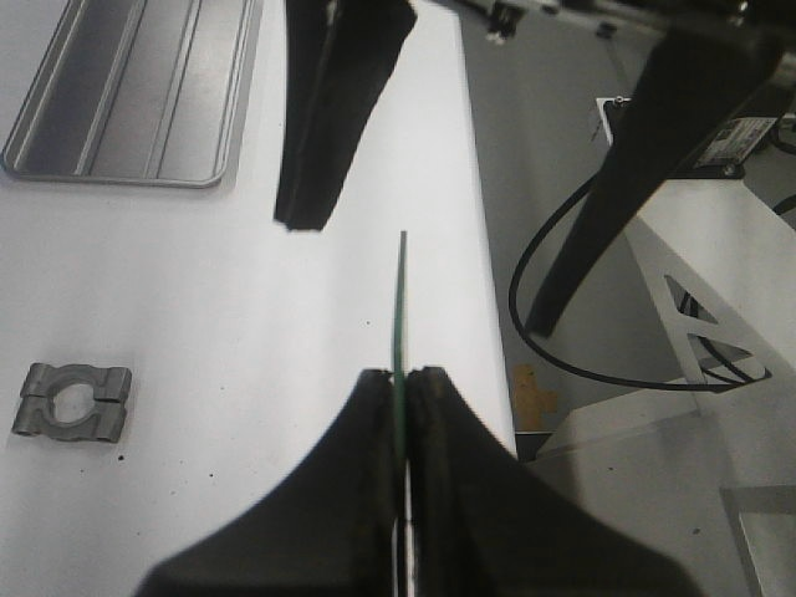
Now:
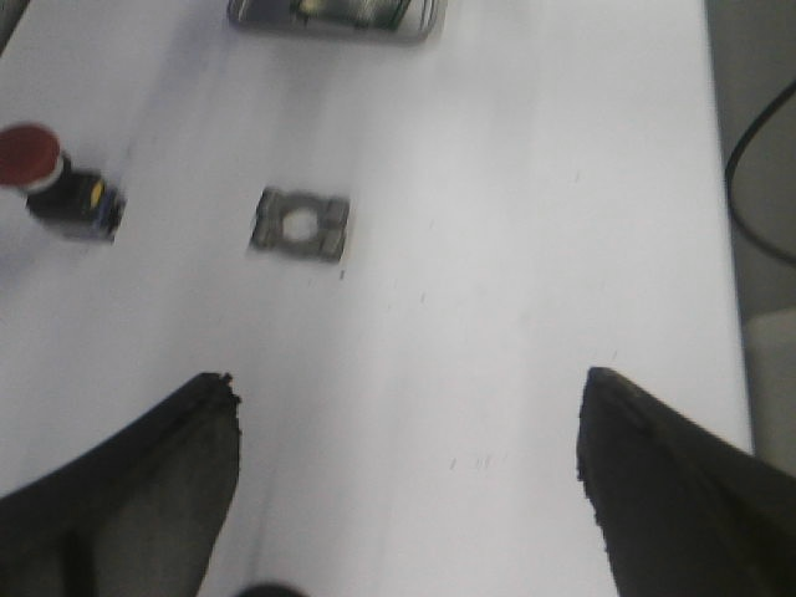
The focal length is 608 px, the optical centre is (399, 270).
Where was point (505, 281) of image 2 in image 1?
[304, 445]
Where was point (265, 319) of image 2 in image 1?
[27, 521]
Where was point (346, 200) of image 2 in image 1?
[127, 369]
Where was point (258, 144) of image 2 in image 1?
[28, 310]
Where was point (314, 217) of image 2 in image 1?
[89, 390]
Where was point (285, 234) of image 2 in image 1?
[55, 415]
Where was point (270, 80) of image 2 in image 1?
[46, 235]
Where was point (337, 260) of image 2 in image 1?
[115, 442]
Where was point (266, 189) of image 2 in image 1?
[35, 365]
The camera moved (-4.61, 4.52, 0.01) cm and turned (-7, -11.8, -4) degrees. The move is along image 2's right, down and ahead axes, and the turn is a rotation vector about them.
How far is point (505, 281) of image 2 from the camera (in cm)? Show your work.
Same point in image 1: (304, 445)
Lens distortion: small
With the camera's turn undone = (304, 445) rotated by (7, 11.8, 4) degrees = (422, 363)
Shift in x = 422 − 505 = -83 px
Pixels from centre = 422 − 399 = 23 px
Depth = (focal length × move right − pixels from centre × move ahead) / shift = (608 × (-4.61) − 23 × 0.01) / (-83) = (-2802.88 − 0.23) / (-83) = -2803.11 / (-83) = 33.8 cm
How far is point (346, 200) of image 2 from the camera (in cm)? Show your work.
Same point in image 1: (127, 369)
Lens distortion: small
With the camera's turn undone = (127, 369) rotated by (7, 11.8, 4) degrees = (265, 276)
Shift in x = 265 − 346 = -81 px
Pixels from centre = 265 − 399 = -134 px
Depth = (focal length × move right − pixels from centre × move ahead) / shift = (608 × (-4.61) − (-134) × 0.01) / (-81) = (-2802.88 − (-1.34)) / (-81) = -2801.54 / (-81) = 34.6 cm
